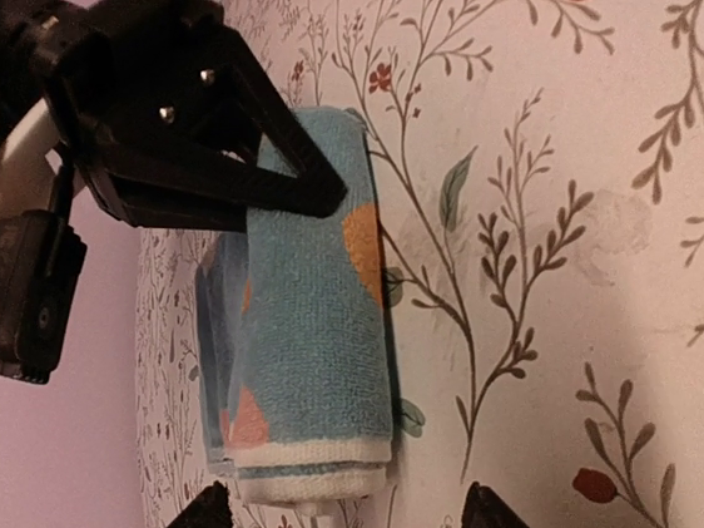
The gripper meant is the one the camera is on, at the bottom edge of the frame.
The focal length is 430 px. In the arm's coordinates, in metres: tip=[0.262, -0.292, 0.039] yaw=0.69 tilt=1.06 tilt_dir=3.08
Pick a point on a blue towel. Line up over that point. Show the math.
Blue towel: pixel (289, 292)
Where the gripper would land: (446, 482)
Gap right in the image ≈ -0.029 m
Gap up in the image ≈ 0.056 m
Image right, in the arm's axes = (cos(yaw), sin(yaw)) = (cos(0.69), sin(0.69)) = (0.771, 0.637)
Image up, in the arm's axes = (-sin(yaw), cos(yaw)) = (-0.637, 0.771)
Move = gap right × image right + gap up × image up = -0.029 × (0.771, 0.637) + 0.056 × (-0.637, 0.771) = (-0.058, 0.025) m
Goal = tip + move = (0.262, -0.292) + (-0.058, 0.025) = (0.204, -0.267) m
Length of the move = √((-0.058)² + 0.025²) = 0.063 m
Lined up to begin with (within 0.02 m)? 0.063 ≥ 0.02, so no
